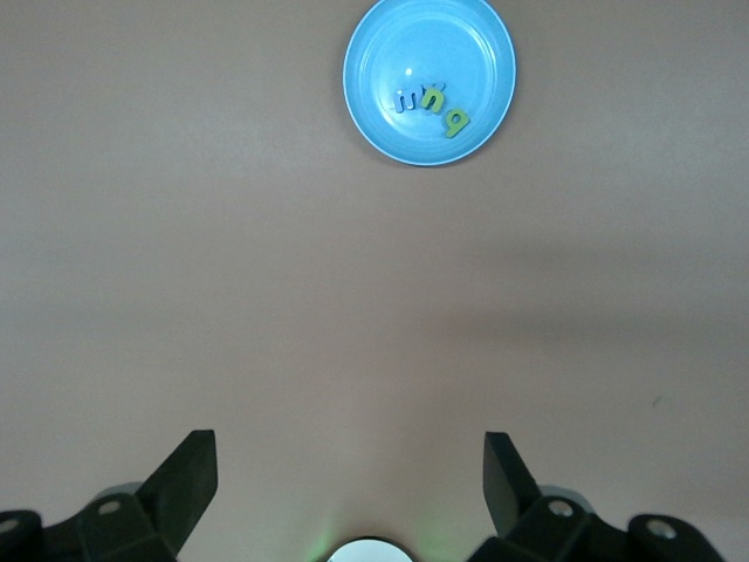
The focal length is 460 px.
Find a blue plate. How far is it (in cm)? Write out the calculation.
Position in the image: (417, 53)
Endpoints: (343, 83), (514, 83)
Size in the image = 514 - 343 = 171 px
Physical size ≈ 19.9 cm
Distance from the camera = focal length · physical size / size in the image = 460 · 19.9 / 171 = 53.5 cm
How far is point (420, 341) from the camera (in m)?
0.61
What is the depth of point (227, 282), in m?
0.61
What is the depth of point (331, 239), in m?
0.59
